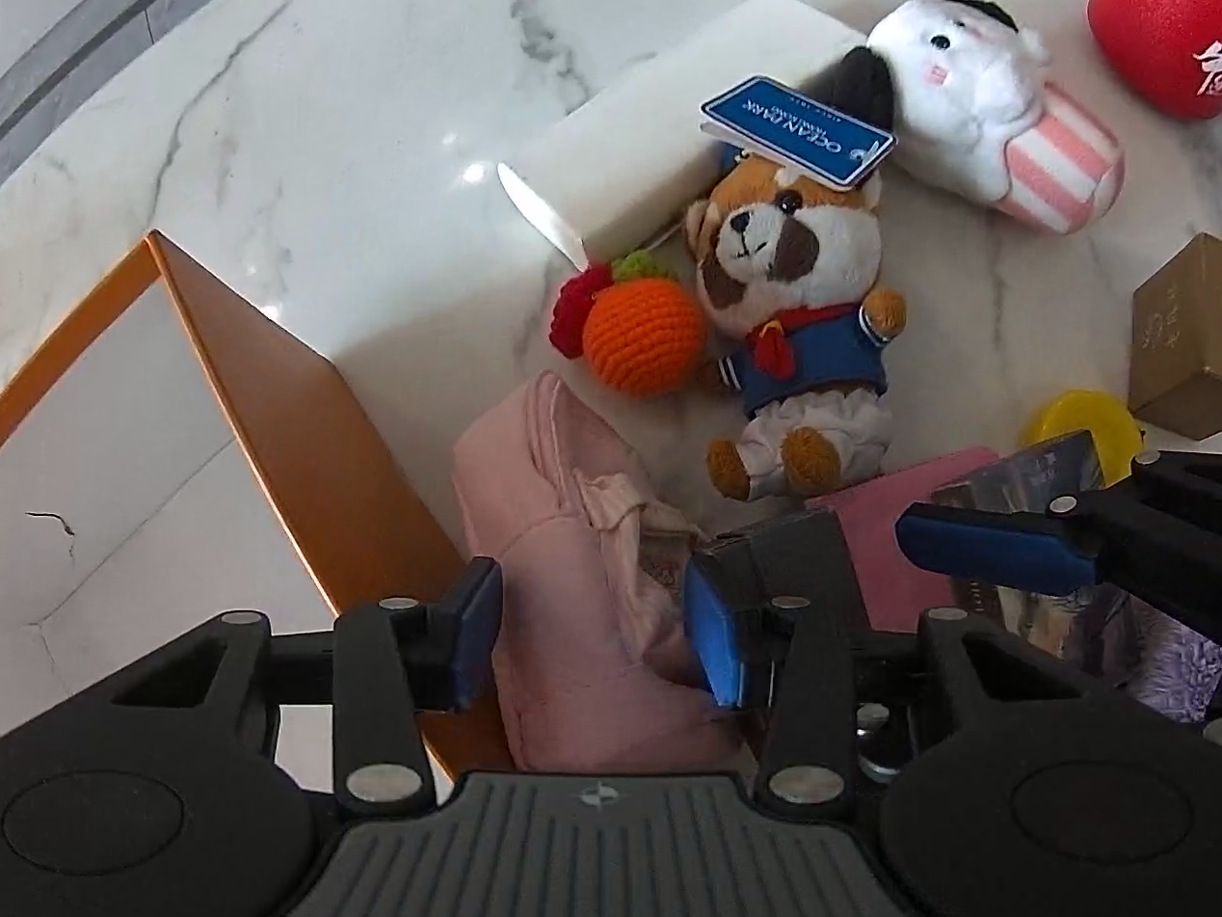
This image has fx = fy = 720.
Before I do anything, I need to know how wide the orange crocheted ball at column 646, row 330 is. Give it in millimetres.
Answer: 41
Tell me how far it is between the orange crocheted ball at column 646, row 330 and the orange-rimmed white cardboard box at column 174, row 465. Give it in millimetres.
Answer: 198
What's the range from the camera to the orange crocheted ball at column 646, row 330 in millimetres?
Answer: 229
